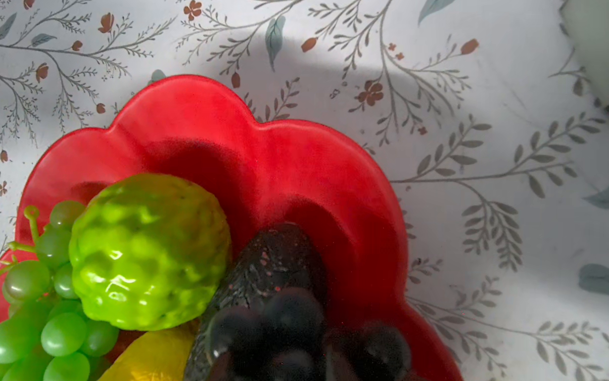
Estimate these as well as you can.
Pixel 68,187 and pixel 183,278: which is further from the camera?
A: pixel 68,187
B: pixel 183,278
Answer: A
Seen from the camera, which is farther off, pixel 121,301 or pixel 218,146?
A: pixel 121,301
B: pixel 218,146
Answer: B
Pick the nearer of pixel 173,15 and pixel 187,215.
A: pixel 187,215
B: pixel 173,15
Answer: A
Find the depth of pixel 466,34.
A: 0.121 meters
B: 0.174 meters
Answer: B
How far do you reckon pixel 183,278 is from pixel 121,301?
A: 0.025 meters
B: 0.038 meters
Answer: A
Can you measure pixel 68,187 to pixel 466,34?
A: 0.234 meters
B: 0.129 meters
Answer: A
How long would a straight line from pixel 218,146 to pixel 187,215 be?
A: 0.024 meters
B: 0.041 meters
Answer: B
